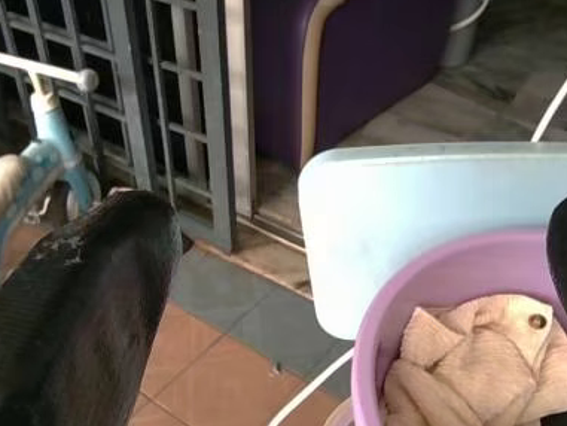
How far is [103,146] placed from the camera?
1.485 metres

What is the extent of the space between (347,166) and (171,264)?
0.418 meters

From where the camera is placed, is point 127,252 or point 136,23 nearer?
point 127,252

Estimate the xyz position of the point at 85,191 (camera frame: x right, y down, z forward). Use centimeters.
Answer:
(-44.6, -5.0, 140.3)

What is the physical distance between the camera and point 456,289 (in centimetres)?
50.4

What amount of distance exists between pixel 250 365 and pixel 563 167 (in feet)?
2.565

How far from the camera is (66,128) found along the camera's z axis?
130.5cm

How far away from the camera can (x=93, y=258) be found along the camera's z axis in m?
0.074

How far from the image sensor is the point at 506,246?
505mm

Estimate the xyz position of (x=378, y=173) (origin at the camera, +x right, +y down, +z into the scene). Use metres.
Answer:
(0.082, -0.034, 0.509)

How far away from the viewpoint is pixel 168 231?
0.098m

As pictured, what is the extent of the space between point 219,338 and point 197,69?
1.769ft

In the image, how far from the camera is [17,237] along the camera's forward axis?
1456 mm

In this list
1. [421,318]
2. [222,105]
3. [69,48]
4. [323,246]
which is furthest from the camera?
[69,48]

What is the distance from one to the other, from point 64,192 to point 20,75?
0.359m

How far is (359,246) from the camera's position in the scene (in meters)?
0.539

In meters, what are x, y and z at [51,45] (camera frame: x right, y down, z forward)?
(-0.533, -0.387, 1.414)

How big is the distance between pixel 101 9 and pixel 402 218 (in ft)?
3.241

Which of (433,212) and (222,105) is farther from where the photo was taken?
(222,105)

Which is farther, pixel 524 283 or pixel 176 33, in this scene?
pixel 176 33

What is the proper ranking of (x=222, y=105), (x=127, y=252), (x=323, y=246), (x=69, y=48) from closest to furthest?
1. (x=127, y=252)
2. (x=323, y=246)
3. (x=222, y=105)
4. (x=69, y=48)

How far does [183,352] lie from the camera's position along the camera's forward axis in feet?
3.877

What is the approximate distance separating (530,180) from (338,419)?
265 millimetres
